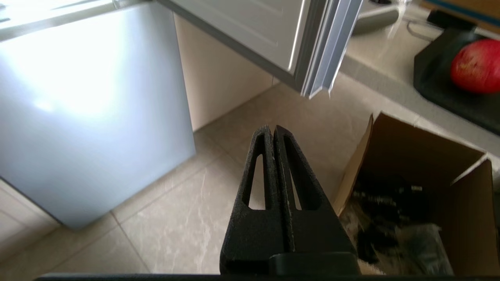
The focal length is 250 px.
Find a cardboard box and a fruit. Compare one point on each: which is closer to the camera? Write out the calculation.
Cardboard box: pixel (401, 150), depth ≈ 112.2 cm
Fruit: pixel (474, 72), depth ≈ 38.7 cm
Depths: 38.7 < 112.2
Closer to the camera: fruit
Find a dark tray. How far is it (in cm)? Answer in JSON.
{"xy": [474, 106], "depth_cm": 39.1}
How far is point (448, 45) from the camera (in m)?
0.480
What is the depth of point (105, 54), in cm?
71.4
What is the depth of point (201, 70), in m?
1.103
